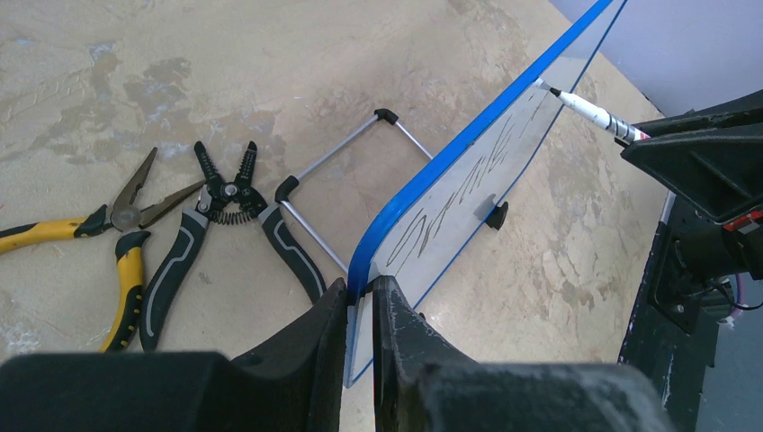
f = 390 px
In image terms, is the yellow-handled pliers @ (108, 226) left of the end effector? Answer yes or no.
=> Yes
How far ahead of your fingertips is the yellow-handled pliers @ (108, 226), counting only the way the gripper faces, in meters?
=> 0.09 m
